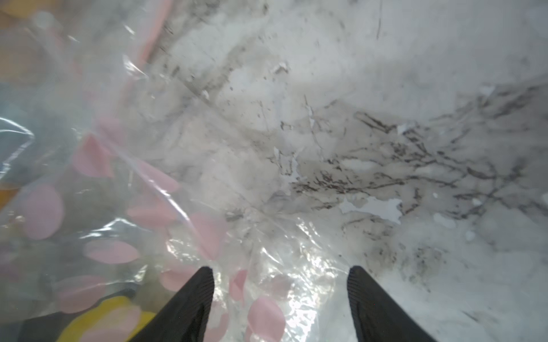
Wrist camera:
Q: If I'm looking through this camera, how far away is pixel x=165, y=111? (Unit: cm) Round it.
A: 16cm
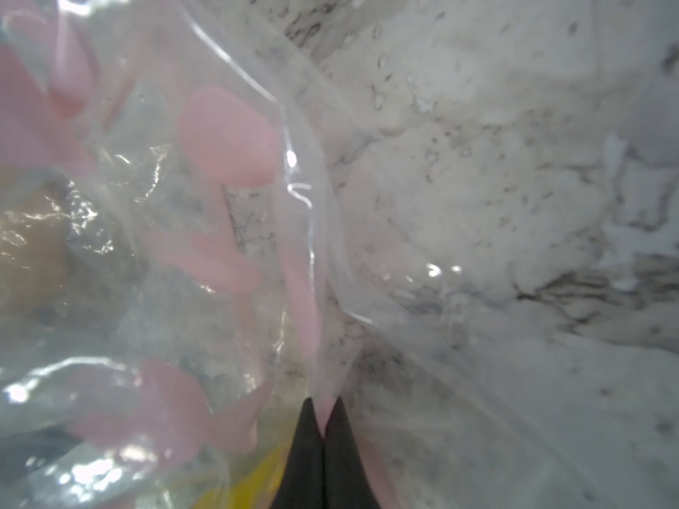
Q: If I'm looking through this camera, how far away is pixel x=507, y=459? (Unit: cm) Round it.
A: 8cm
